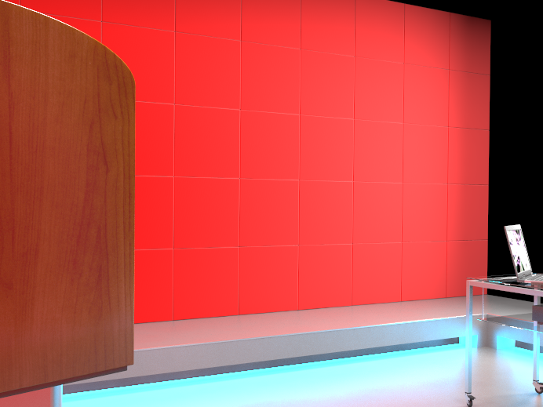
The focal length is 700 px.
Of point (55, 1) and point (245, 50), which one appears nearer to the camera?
point (55, 1)

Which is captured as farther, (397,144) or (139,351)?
(397,144)

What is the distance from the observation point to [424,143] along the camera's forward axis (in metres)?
5.90

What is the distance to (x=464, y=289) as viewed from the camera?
613 cm

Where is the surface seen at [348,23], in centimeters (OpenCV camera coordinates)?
(62, -143, 552)

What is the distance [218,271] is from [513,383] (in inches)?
83.9

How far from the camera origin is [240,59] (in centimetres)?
508

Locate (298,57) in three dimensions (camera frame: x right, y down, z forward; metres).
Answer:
(0.21, -1.11, 5.31)

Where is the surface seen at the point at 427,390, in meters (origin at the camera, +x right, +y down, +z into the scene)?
(0.90, 1.08, 3.97)

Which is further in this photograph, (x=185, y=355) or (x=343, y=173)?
(x=343, y=173)

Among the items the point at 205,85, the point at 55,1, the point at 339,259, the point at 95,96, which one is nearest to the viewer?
the point at 95,96

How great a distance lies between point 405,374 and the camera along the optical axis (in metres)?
4.35

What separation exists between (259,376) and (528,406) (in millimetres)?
1598

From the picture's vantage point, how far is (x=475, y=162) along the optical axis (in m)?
6.17

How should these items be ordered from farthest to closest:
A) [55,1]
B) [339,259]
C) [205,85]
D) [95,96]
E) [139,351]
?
[339,259]
[205,85]
[55,1]
[139,351]
[95,96]

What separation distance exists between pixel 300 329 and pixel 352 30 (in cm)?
247

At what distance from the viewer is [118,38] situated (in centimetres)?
467

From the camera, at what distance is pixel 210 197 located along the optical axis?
499cm

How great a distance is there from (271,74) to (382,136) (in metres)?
1.10

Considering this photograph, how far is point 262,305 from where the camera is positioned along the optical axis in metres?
5.19

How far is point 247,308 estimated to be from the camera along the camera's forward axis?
16.8 ft

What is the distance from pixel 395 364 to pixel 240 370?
1047mm

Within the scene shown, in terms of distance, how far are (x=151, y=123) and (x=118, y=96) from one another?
158 inches
